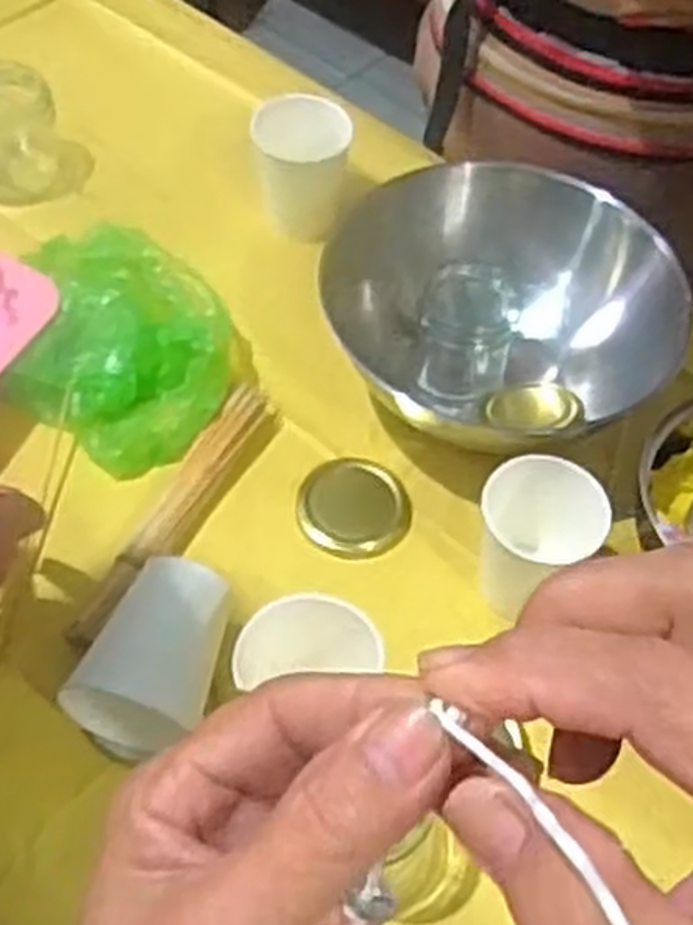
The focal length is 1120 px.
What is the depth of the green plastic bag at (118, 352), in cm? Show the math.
Edge pixels: (26, 259), (221, 406)
Physical size ~ 15.9 cm
Size in pixels = sqrt((221 - 26)**2 + (406 - 259)**2) = 244 px
Distance = focal length * physical size / size in pixels = 1120 * 15.9 / 244 = 73.0 cm
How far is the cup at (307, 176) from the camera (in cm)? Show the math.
Edge pixels: (302, 93), (302, 241)
Physical size ~ 10.6 cm
Size in pixels = 241 - 93 = 148 px
Distance = focal length * physical size / size in pixels = 1120 * 10.6 / 148 = 80.2 cm
